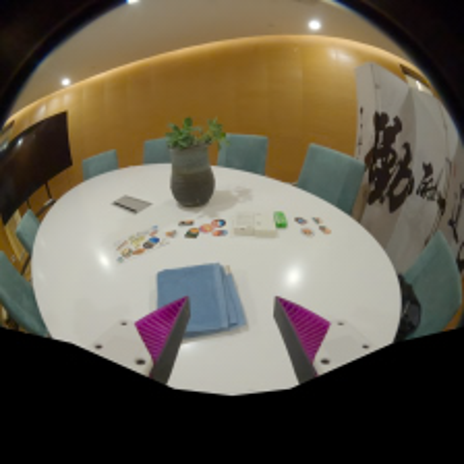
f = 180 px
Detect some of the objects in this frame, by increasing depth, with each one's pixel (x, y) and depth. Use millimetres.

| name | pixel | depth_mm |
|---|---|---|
| folded blue cloth | [216, 305] | 384 |
| green leafy plant | [187, 135] | 620 |
| green plastic object | [280, 220] | 685 |
| gray vase | [191, 175] | 708 |
| gray notebook | [131, 204] | 879 |
| teal chair | [330, 175] | 1117 |
| teal chair | [243, 152] | 1581 |
| teal chair | [104, 162] | 1637 |
| teal chair | [156, 150] | 1759 |

